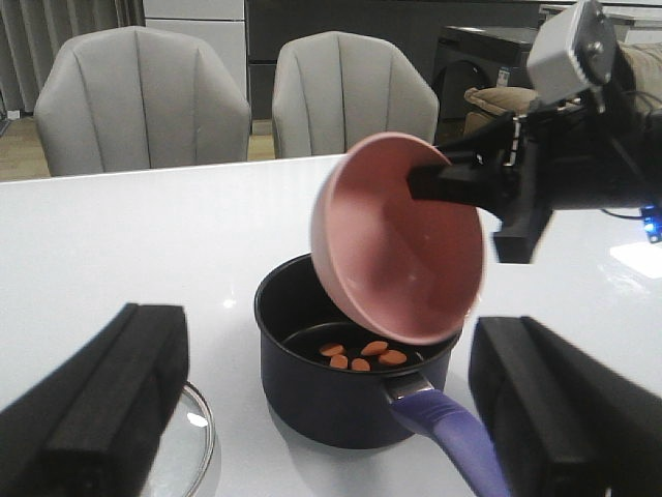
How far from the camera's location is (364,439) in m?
0.380

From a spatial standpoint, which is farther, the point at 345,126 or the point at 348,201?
the point at 345,126

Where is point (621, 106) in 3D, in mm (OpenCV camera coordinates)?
(156, -64, 275)

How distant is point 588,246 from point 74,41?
1.129m

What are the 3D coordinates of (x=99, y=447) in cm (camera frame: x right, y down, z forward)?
(-3.4, 3.3, 7.6)

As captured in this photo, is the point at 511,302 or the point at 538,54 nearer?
the point at 538,54

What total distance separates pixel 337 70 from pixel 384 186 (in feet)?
3.588

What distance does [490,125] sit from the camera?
1.092 ft

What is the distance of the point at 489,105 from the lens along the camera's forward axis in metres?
1.765

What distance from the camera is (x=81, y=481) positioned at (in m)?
0.077

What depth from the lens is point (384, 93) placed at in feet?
4.564

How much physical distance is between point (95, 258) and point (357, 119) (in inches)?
36.66

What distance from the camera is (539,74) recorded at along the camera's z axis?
0.887 feet

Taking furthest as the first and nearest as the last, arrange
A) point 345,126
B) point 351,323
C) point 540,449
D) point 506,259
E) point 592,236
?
1. point 345,126
2. point 592,236
3. point 351,323
4. point 506,259
5. point 540,449

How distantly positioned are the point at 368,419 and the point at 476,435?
3.81 inches

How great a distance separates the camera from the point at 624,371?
18.61 inches

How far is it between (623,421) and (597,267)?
64.6 centimetres

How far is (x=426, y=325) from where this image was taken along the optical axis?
325 mm

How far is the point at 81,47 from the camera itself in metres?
1.152

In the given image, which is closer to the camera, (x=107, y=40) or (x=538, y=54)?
(x=538, y=54)

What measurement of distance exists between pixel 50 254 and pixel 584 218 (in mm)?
737

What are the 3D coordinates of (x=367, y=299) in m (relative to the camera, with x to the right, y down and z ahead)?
(0.024, 0.049, 0.334)

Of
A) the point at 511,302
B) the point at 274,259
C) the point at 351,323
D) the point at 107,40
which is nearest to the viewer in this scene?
the point at 351,323
